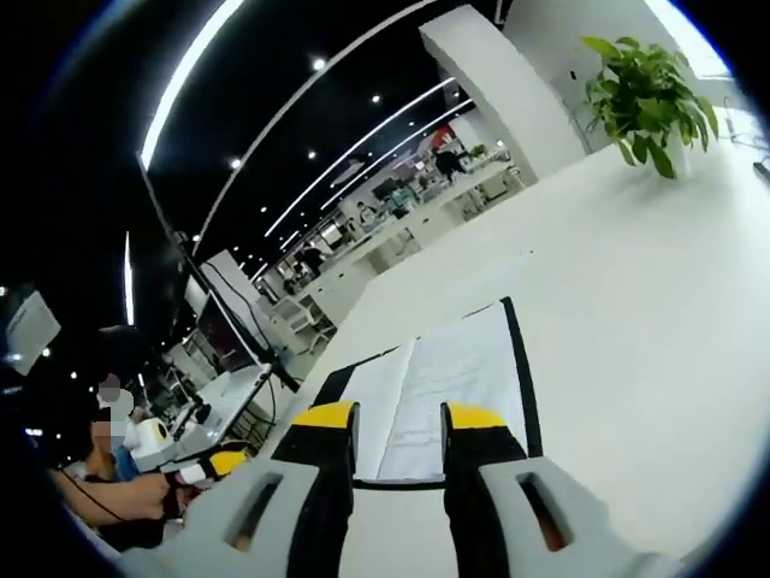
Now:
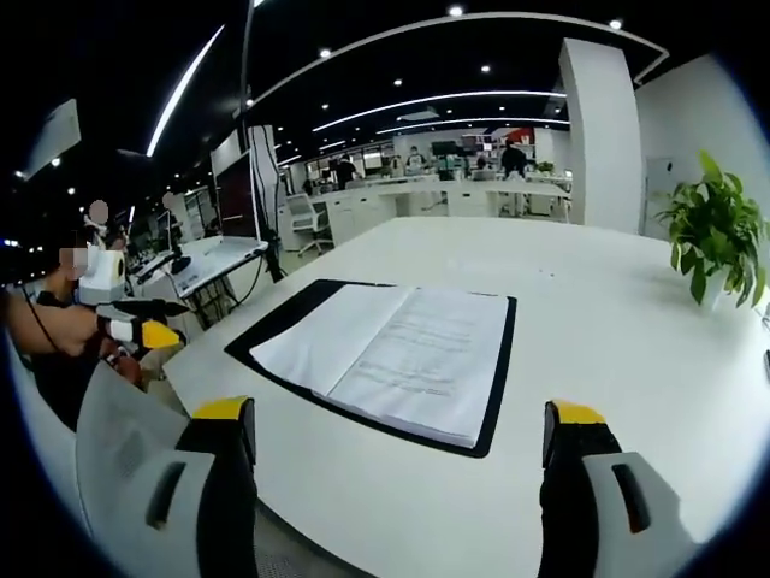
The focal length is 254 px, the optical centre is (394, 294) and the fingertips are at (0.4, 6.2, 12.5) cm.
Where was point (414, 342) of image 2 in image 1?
[433, 393]
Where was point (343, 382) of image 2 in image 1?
[386, 460]
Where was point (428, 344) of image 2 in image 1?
[447, 389]
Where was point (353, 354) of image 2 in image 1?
[385, 430]
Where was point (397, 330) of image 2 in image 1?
[415, 389]
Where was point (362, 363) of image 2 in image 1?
[396, 435]
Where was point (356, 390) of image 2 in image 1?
[400, 463]
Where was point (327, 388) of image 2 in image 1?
[374, 472]
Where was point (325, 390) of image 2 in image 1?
[373, 475]
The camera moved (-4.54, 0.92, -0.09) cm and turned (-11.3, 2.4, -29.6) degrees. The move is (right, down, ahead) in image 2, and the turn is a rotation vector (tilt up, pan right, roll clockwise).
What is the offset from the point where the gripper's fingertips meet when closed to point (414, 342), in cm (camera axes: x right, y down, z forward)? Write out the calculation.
In image 1: (433, 393)
Lens distortion: small
Without the rotation = (433, 393) rotated by (11.3, -2.4, 29.6) degrees = (382, 344)
Disparity in x = 382 - 414 = -32 px
Pixels from centre = 382 - 394 = -12 px
Depth = (focal length · move right - pixels from centre · move ahead) / disparity = (254 · (-4.54) - (-12) · (-0.09)) / (-32) = (-1153.16 - 1.08) / (-32) = -1154.24 / (-32) = 36.1 cm
Right of the camera = (x - centre x) · depth / focal length = (414 - 394) · 36.1 / 254 = 2.8 cm
Down from the camera = (y - centre y) · depth / focal length = (342 - 294) · 36.1 / 254 = 6.8 cm
Offset = (right, down, depth) - fingertips = (2.8, 6.8, 36.1) - (0.4, 6.2, 12.5) = (2.4, 0.6, 23.6) cm
Would the fingertips close on that exact spot? no
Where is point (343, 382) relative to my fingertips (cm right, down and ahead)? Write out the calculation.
In image 1: (386, 460)
Lens distortion: too large to triangulate
Depth ≈ 31.0 cm
Right of the camera ≈ -6.6 cm
Down from the camera ≈ 11.3 cm
Offset = (right, down, depth) - fingertips = (-6.6, 11.3, 31.0) - (0.4, 6.2, 12.5) = (-7.0, 5.1, 18.5) cm
Would the fingertips close on that exact spot? no
